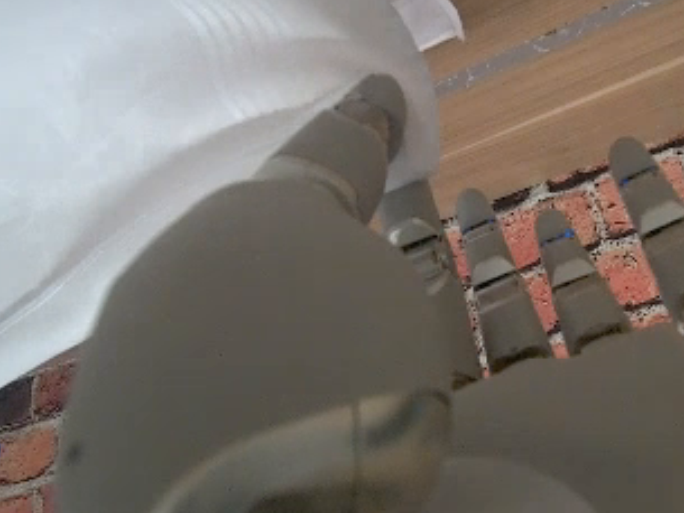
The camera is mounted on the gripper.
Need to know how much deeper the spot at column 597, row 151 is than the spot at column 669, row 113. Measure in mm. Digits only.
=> 59
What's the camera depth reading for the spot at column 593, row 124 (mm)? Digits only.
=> 376
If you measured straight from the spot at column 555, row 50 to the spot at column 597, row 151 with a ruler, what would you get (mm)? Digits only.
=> 224
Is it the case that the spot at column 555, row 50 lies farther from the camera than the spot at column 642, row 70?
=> No
